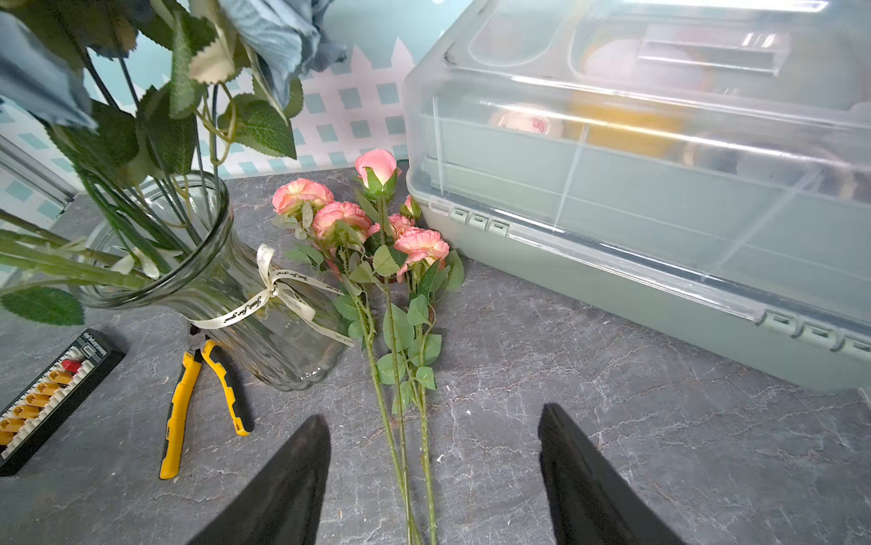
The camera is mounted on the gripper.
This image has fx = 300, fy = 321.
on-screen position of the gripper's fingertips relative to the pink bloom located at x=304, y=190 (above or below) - below
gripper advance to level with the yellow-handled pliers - 22cm
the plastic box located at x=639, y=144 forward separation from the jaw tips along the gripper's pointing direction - 15cm
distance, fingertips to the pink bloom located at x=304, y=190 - 37cm
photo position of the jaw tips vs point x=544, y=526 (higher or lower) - higher
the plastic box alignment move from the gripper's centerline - right 13cm, up 6cm
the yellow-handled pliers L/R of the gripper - left
